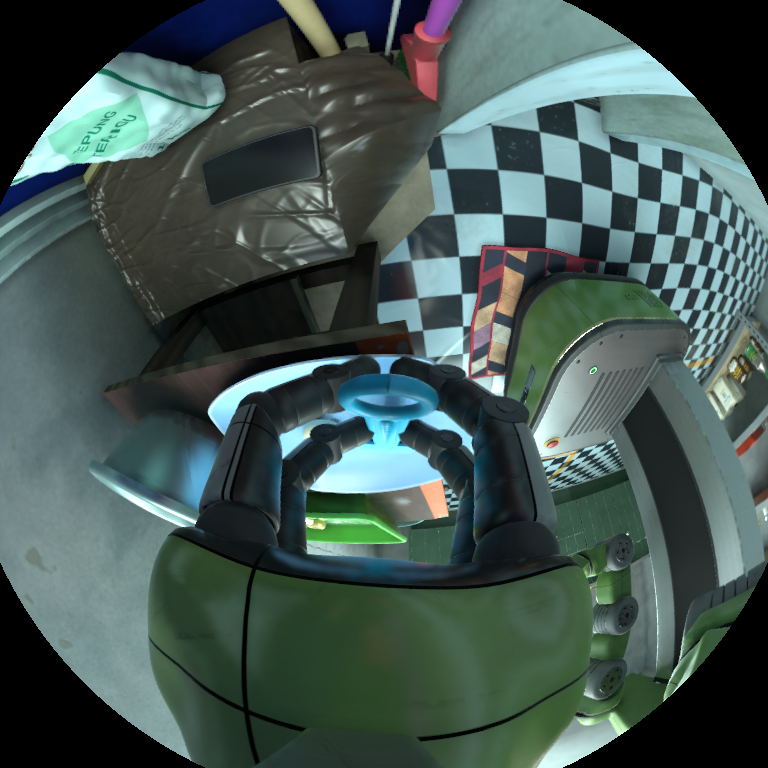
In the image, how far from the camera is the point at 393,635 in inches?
0.74

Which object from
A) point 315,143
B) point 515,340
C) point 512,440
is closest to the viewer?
point 512,440

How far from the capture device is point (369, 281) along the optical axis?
0.309 m

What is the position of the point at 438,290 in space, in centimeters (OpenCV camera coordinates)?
(12.0, -20.5, 52.7)

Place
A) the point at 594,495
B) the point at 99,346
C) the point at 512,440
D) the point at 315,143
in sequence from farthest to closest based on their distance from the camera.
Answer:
the point at 594,495 → the point at 99,346 → the point at 315,143 → the point at 512,440

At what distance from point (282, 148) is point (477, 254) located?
415mm

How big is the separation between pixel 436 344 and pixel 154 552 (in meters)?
0.823

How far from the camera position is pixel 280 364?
0.207 m

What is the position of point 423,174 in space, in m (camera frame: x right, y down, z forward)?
(0.071, -0.376, 0.346)

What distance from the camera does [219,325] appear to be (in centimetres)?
45.5

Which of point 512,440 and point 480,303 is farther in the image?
point 480,303

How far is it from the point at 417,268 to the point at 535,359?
11.97 inches

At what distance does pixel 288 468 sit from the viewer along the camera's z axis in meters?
0.100

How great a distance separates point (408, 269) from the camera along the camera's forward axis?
0.494m

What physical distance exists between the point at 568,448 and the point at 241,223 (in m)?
0.860

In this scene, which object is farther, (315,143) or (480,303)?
(480,303)

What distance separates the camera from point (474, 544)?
69 mm

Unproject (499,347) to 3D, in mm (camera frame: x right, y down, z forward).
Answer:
(311, -98, 634)

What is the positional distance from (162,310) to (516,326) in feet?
2.356

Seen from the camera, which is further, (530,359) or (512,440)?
(530,359)

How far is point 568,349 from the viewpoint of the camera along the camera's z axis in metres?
0.340

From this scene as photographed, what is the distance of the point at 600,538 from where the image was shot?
122.2 centimetres

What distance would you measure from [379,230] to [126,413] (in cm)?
58.9
